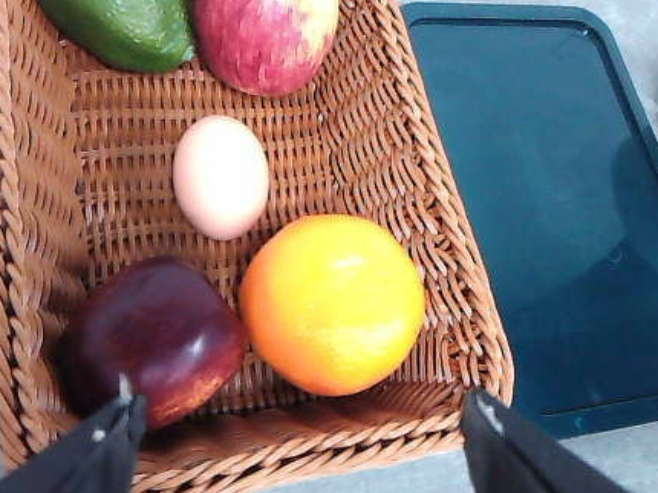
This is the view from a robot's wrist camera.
To bring the green fruit at column 114, row 0 toward the apple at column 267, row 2, should the gripper drag it rightward in the image?
yes
Suppose the egg at column 219, row 158 is pushed on its right side, camera view. Does it slide toward the orange fruit at column 331, row 296?
no
Would someone who claims the egg at column 219, row 158 lies right of the image centre be mistaken?
yes
If you listed the objects in the order a Hebrew reader scans a line, which comes last, the apple or the green fruit at column 114, row 0?
the green fruit
Plotting raw top-origin pixel (x, y) centers on a standard y-up chart, which point sits nearer the chart's top, the apple or the orange fruit at column 331, row 296?
the orange fruit
